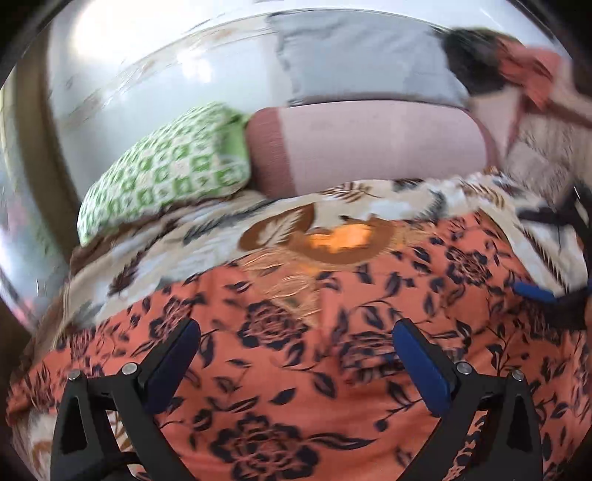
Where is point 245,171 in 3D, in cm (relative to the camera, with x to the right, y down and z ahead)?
(-10.4, -17.7, 45.1)

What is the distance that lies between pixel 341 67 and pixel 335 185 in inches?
15.22

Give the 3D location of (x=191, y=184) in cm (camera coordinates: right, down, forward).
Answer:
(-21.2, -14.3, 41.7)

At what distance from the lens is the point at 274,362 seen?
187 mm

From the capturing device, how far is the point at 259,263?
0.298 metres

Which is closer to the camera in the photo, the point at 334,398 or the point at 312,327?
the point at 334,398

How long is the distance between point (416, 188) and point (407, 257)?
21.8 cm

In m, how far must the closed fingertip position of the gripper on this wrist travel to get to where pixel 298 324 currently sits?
0.095

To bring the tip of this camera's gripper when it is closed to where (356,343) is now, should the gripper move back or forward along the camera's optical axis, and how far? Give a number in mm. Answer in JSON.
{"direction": "forward", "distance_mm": 48}

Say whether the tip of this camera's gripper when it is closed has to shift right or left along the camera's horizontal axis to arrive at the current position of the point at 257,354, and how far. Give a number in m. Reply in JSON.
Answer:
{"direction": "left", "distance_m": 0.034}

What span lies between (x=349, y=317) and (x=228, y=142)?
50.3cm

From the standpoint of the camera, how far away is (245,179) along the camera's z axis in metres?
0.455

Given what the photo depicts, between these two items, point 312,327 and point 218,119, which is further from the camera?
point 218,119

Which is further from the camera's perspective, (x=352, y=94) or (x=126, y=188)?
(x=352, y=94)

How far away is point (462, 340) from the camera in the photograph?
16.0cm

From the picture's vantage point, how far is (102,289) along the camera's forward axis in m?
0.320

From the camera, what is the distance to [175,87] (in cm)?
57.4

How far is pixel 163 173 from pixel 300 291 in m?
0.399

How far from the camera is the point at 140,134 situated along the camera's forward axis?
25.72 inches

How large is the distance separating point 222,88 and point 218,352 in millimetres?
810

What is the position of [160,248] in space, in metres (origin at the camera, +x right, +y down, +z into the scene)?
(-0.256, -0.012, 0.380)

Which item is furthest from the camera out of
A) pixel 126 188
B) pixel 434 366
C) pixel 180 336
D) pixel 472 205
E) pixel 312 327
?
pixel 126 188

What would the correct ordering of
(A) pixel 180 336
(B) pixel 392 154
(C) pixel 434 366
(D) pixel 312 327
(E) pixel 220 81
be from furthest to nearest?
(E) pixel 220 81 > (B) pixel 392 154 > (D) pixel 312 327 > (A) pixel 180 336 > (C) pixel 434 366

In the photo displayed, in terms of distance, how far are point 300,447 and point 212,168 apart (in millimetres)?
462

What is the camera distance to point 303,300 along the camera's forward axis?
240 millimetres

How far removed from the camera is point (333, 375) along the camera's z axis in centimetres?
16.8

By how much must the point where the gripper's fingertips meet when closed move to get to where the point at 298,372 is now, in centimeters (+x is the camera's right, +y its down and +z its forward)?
(0.4, 6.7, 4.5)
